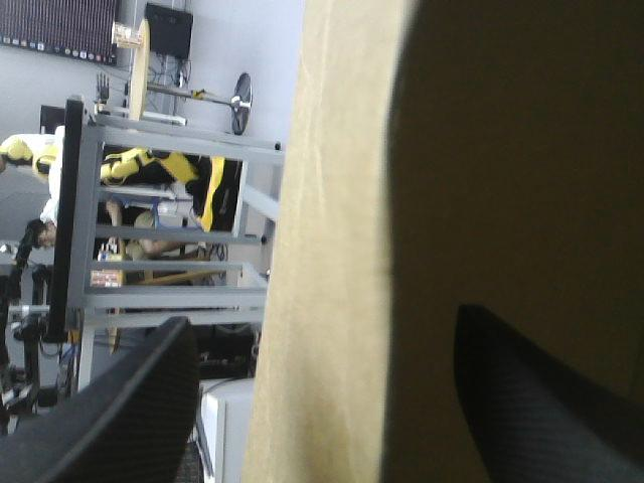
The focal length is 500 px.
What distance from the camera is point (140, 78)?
432.9 centimetres

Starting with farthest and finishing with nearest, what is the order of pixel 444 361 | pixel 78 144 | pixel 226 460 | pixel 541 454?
pixel 78 144, pixel 226 460, pixel 444 361, pixel 541 454

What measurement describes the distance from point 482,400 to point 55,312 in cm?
301.7

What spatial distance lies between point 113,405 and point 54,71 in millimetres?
5598

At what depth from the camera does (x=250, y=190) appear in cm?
381.0

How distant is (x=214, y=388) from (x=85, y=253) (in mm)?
1332

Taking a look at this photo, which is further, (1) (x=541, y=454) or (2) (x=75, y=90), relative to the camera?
(2) (x=75, y=90)

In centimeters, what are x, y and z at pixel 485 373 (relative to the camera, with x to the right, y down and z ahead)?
(3.3, 3.1, 9.9)

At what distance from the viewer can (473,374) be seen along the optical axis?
0.346ft

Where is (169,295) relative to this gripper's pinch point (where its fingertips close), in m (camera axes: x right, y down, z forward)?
(-0.942, 0.467, 3.046)

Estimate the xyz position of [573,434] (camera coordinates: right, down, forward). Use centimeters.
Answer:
(3.5, 3.0, 6.8)

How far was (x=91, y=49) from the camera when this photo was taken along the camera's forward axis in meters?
4.982

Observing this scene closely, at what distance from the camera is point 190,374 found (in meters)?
0.114

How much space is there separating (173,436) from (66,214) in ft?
8.783

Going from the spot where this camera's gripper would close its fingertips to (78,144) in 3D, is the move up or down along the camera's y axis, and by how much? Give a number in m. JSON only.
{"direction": "up", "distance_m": 0.384}

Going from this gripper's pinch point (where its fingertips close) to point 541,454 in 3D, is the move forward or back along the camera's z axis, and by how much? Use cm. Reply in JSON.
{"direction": "back", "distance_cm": 4.3}

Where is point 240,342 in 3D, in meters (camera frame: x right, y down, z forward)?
(-0.535, 0.877, 3.470)

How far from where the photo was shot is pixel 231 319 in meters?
3.314

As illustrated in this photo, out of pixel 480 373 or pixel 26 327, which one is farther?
pixel 26 327

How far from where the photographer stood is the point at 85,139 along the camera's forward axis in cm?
250.1

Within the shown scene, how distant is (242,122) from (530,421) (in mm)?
4025

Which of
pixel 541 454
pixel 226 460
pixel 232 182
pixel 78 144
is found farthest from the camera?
pixel 232 182

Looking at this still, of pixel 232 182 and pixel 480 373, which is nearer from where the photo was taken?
pixel 480 373

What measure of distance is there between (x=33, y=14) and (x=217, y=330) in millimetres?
3592

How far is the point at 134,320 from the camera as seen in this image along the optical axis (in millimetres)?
3247

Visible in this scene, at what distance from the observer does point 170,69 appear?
5.156m

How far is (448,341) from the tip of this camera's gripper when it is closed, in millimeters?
42
